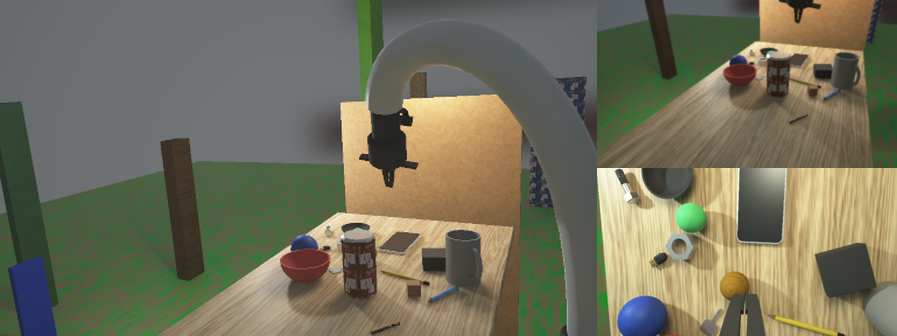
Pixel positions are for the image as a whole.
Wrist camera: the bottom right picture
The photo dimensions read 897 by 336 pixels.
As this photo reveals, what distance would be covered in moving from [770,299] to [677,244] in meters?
0.17

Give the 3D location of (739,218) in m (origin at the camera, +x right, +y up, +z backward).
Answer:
(-0.011, 0.049, -0.303)

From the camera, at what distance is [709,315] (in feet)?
1.09

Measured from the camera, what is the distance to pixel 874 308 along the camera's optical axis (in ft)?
0.81

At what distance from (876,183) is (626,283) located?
1.359 ft

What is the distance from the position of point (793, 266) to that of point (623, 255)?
0.923ft

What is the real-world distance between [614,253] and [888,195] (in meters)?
0.43

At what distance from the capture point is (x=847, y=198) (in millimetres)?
281

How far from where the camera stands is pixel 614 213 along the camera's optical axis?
351 millimetres

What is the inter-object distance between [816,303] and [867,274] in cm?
8.3

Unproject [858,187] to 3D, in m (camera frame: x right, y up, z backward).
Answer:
(0.152, 0.089, -0.277)

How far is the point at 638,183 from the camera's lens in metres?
0.34

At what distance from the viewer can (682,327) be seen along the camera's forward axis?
34.4 centimetres

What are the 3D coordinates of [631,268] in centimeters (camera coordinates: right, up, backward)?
(-19.3, -2.8, -35.3)

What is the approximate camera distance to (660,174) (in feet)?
1.07

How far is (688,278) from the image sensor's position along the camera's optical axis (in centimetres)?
33.5

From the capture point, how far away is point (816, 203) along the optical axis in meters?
0.29
